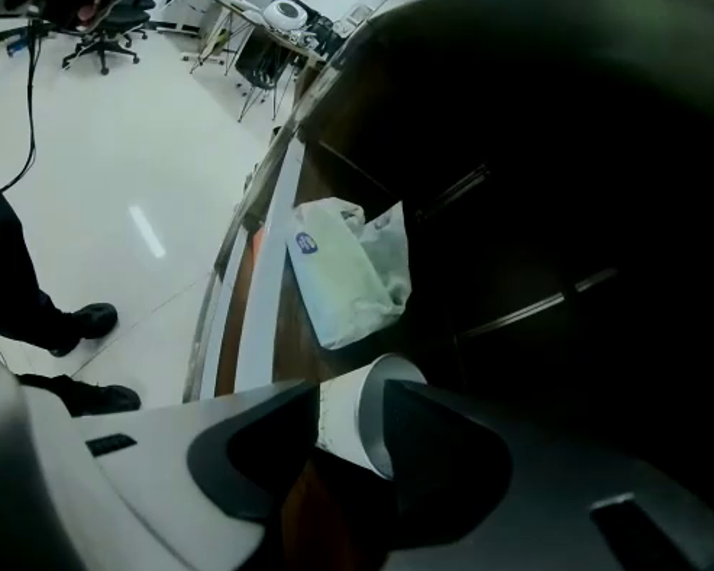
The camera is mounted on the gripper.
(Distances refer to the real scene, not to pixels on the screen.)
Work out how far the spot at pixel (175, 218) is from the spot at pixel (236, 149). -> 728 mm.
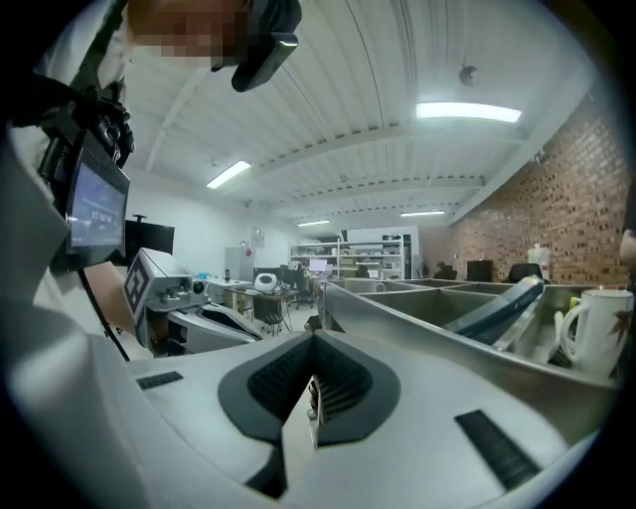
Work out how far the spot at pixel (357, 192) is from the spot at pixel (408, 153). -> 1171 mm.
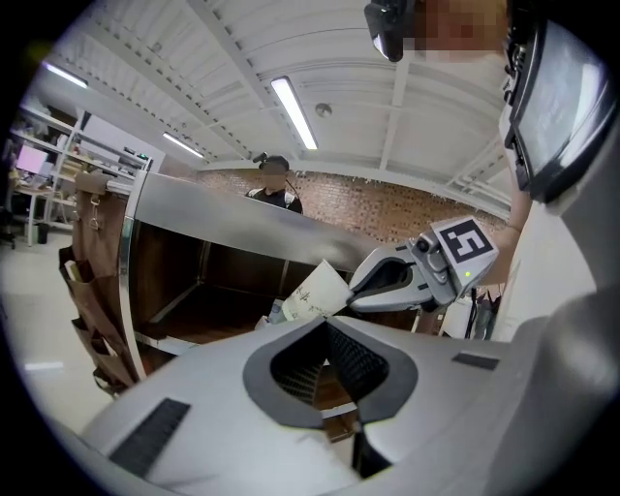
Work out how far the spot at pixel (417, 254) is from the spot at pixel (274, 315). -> 327 mm.
